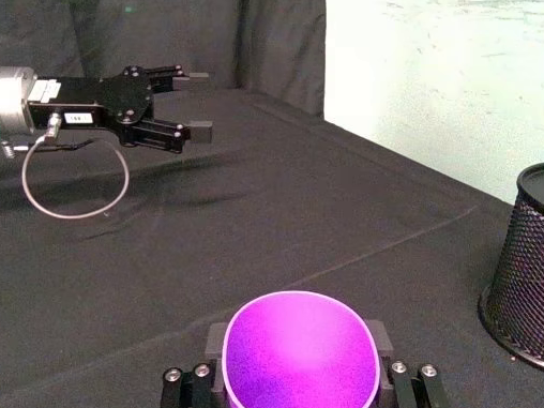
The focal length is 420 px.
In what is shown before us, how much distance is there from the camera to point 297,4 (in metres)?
0.854

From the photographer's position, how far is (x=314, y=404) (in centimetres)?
17.0

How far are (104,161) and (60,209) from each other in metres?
0.122

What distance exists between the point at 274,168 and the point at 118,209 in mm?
187

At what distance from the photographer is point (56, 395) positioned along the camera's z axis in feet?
0.771

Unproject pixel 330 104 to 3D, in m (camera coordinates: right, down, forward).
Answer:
(0.161, -0.276, 1.167)

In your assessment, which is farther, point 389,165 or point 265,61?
point 265,61

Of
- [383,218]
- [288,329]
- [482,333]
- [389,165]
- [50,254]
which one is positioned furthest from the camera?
[389,165]

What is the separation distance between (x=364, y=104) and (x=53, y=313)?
88.8cm

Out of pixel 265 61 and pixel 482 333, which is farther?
pixel 265 61

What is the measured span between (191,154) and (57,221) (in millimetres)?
195

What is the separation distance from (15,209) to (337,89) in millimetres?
873

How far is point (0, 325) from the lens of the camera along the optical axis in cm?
28.4

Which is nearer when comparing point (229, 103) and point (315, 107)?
point (229, 103)

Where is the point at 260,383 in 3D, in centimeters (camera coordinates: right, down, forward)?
(-0.4, 7.2, 16.8)

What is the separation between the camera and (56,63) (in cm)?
70.3

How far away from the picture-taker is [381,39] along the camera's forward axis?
3.018ft

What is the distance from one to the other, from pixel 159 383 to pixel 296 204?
234mm

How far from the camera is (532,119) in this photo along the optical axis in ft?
2.158

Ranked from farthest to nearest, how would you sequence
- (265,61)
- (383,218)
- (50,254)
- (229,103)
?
(265,61) > (229,103) > (383,218) > (50,254)

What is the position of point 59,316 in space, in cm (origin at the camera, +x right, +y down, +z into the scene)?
(-14.8, 7.8, 29.0)

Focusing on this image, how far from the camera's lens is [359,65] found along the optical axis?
101.0 cm

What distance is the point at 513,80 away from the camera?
2.203ft
